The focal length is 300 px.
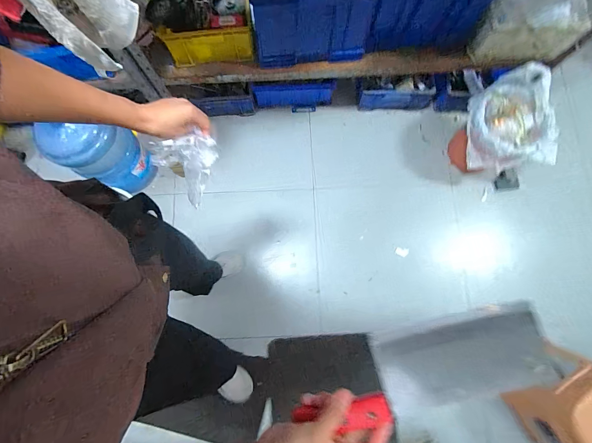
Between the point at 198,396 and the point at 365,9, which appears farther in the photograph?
the point at 198,396

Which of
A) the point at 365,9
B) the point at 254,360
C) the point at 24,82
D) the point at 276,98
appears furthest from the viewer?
the point at 276,98

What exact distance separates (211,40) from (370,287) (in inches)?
40.44

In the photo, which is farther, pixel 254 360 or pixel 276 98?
pixel 276 98

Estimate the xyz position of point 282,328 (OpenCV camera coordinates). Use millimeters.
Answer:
(-53, 419, 1176)

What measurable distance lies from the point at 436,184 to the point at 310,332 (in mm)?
832

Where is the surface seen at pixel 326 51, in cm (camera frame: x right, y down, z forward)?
(10.3, -57.6, 101.3)

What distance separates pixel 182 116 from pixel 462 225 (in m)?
1.324

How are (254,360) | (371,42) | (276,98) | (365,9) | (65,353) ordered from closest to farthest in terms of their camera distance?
(65,353), (365,9), (371,42), (254,360), (276,98)

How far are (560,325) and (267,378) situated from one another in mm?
1196

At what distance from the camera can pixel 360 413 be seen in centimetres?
30.6

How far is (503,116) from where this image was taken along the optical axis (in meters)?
1.073

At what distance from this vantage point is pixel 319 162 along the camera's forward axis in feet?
4.386

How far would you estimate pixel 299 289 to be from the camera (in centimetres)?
120.3

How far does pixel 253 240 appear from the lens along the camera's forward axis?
123.0cm

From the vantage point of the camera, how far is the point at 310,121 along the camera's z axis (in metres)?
1.357

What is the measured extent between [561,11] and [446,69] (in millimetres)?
326

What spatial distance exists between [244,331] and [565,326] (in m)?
1.293

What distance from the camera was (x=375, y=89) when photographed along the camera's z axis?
3.991 ft

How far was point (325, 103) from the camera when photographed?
1.336 meters

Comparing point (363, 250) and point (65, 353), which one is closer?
point (65, 353)

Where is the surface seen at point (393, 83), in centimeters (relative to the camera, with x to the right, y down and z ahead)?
(38.9, -54.9, 119.1)

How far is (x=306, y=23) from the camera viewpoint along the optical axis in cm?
90.5
